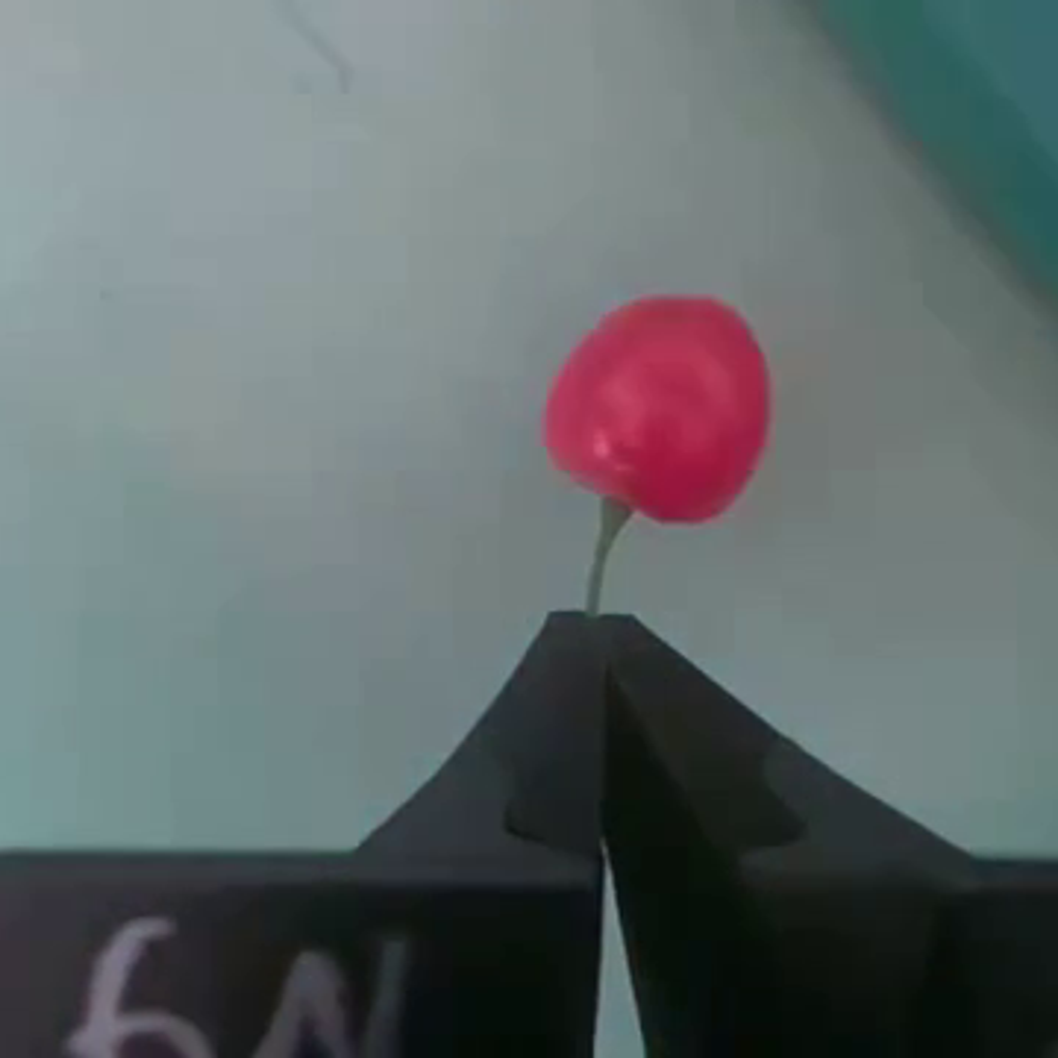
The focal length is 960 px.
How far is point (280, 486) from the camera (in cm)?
12.7
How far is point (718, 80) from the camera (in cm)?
11.3
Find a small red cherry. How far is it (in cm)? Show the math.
Position in the image: (659, 386)
Endpoints: (579, 343), (708, 518)
Apparent span = √((708 - 579)² + (518 - 343)²) = 217 px
Real span ≈ 2.6 cm
Distance = focal length × real span / apparent span = 960 × 2.6 / 217 = 11.5 cm
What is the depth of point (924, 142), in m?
0.112
